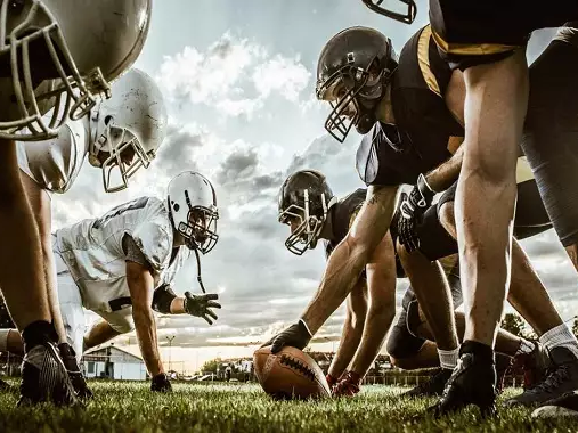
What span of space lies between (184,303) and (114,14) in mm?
4314

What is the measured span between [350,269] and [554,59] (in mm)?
1720

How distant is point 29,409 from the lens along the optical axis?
161 cm

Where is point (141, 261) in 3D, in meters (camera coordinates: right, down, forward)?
(-1.38, 0.42, 5.10)

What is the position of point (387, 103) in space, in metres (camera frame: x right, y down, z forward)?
(0.67, -0.78, 3.81)

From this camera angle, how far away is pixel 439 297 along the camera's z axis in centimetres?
400

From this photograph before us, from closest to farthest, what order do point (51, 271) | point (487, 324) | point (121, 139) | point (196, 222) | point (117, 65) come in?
point (487, 324)
point (117, 65)
point (51, 271)
point (121, 139)
point (196, 222)

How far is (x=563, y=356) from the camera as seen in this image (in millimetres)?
2718

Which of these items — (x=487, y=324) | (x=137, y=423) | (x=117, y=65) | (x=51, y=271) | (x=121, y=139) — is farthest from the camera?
(x=121, y=139)

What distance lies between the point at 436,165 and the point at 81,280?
3689 millimetres

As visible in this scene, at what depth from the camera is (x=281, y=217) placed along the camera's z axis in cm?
640

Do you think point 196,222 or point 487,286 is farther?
point 196,222

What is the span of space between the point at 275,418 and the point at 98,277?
4.15 meters

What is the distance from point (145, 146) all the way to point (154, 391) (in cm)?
244

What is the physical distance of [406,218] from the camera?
11.2 feet

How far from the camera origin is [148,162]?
17.7ft

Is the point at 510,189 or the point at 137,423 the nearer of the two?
the point at 137,423

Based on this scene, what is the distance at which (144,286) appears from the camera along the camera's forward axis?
495cm

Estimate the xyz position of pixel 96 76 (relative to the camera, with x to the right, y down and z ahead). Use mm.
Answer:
(-702, -509, 1967)

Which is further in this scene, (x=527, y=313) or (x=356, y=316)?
(x=356, y=316)

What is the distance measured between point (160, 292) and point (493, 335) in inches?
199

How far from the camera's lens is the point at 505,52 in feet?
5.87

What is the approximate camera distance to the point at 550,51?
2.12 meters
